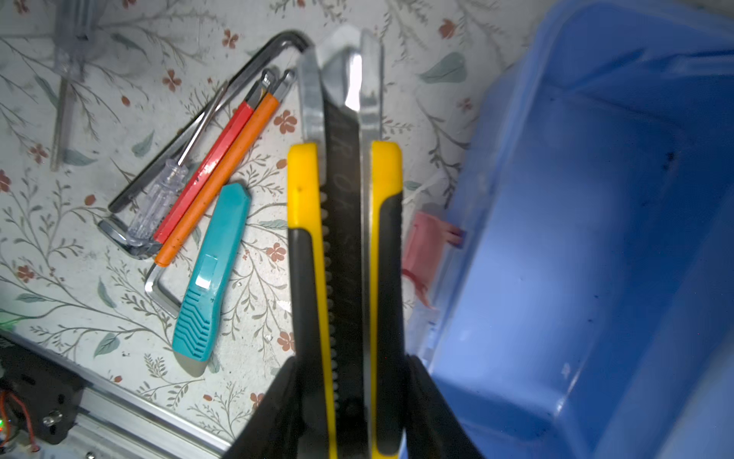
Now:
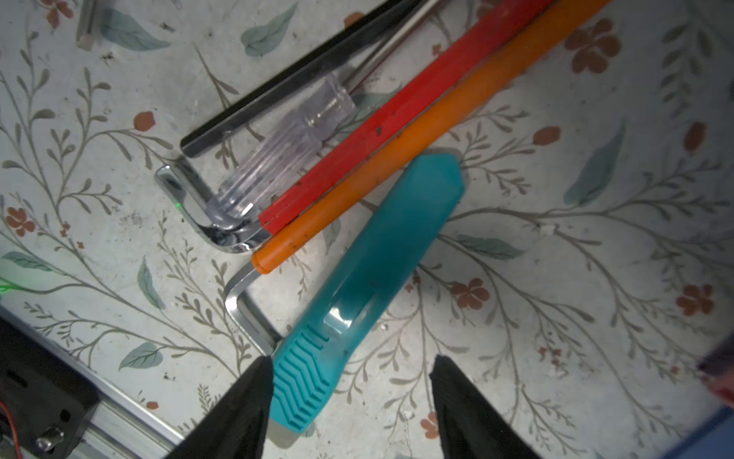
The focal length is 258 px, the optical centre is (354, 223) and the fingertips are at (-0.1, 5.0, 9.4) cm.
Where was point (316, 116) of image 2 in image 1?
[167, 180]
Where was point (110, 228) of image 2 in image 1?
[78, 264]
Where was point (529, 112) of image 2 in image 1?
[270, 155]
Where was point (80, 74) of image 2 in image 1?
[54, 183]
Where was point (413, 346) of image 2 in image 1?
[258, 291]
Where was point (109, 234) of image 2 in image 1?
[78, 268]
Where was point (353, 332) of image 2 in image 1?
[213, 286]
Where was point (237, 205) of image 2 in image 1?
[141, 231]
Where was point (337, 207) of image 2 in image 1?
[191, 221]
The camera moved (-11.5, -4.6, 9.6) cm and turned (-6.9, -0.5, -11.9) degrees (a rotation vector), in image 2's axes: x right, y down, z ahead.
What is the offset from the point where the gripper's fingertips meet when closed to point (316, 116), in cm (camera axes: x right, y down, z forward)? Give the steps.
Same point in image 1: (167, 180)
Lens distortion: small
With the camera's turn undone = (167, 180) rotated by (6.9, 0.5, 11.9) degrees = (180, 109)
Parallax in x = 180 - 316 = -136 px
Pixels from centre = 180 - 354 = -174 px
Depth = (focal length * move right - pixels from centre * move ahead) / parallax = (258 * (-11.5) - (-174) * 9.6) / (-136) = (-2967 - (-1670.4)) / (-136) = -1296.6 / (-136) = 9.5 cm
Right of the camera ~ -1.4 cm
Down from the camera ~ -3.7 cm
Offset = (right, down, depth) - fingertips = (-1.4, -3.7, 9.5) - (-0.1, 5.0, 9.4) = (-1.3, -8.7, 0.1) cm
Between the fingers? no
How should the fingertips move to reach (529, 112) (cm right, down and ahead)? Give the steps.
Same point in image 1: (270, 155)
Lens distortion: small
With the camera's turn undone = (270, 155) rotated by (6.9, 0.5, 11.9) degrees = (289, 104)
Parallax in x = 289 - 529 = -240 px
Pixels from centre = 289 - 354 = -65 px
Depth = (focal length * move right - pixels from centre * move ahead) / parallax = (258 * (-11.5) - (-65) * 9.6) / (-240) = (-2967 - (-624)) / (-240) = -2343 / (-240) = 9.8 cm
Right of the camera ~ 6.7 cm
Down from the camera ~ -4.0 cm
Offset = (right, down, depth) - fingertips = (6.7, -4.0, 9.8) - (-0.1, 5.0, 9.4) = (6.8, -9.0, 0.4) cm
Between the fingers? no
